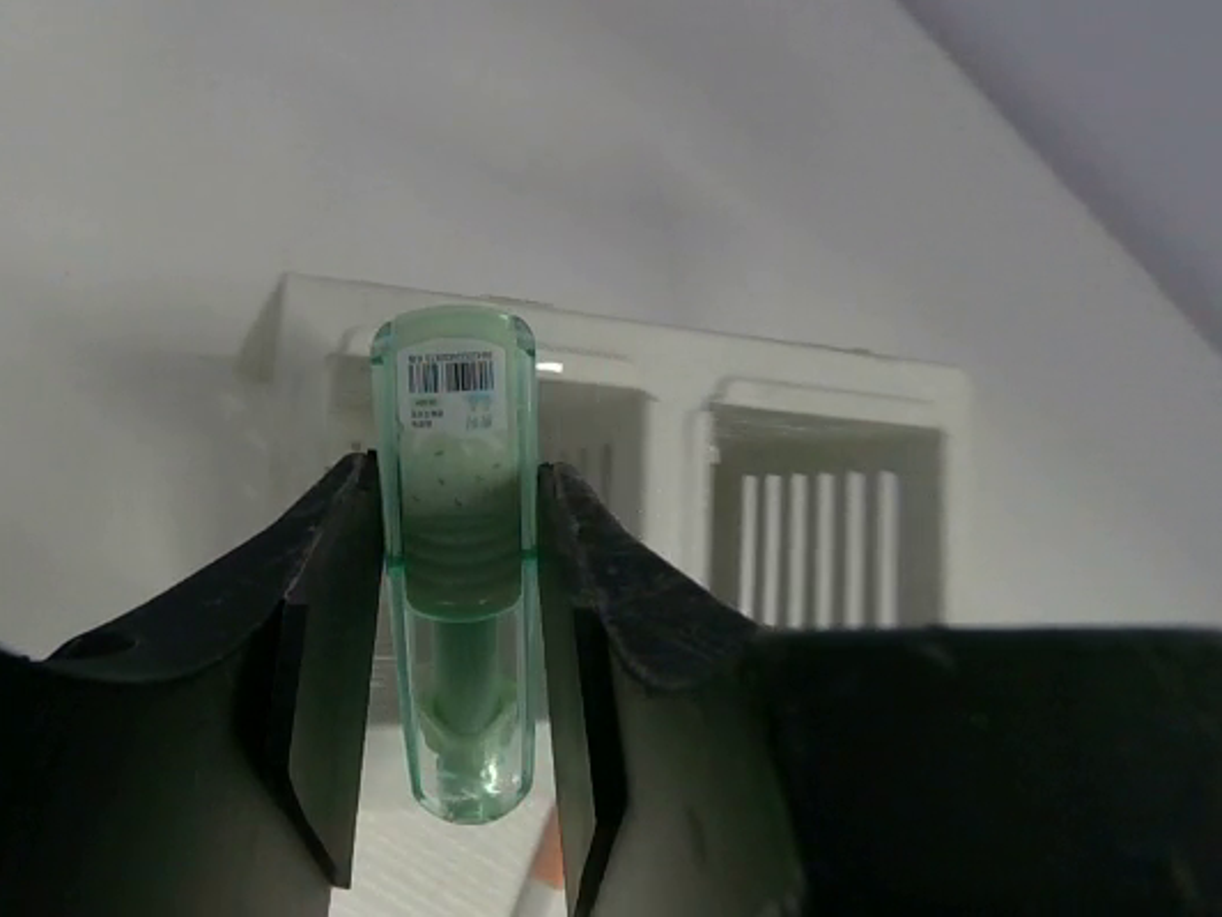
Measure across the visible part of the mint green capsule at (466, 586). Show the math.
Real size ~ 9.1 cm
Endpoints: (449, 306), (482, 824)
Size in the image = sqrt((482 - 449)**2 + (824 - 306)**2) = 519 px
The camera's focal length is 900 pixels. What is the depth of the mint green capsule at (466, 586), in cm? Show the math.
Distance from the camera = focal length * real size / size in the image = 900 * 9.1 / 519 = 15.8 cm
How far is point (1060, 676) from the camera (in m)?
0.03
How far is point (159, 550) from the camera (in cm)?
29.2
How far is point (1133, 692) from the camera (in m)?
0.03
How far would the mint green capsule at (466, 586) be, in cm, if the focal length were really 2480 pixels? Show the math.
Distance from the camera = focal length * real size / size in the image = 2480 * 9.1 / 519 = 43.5 cm
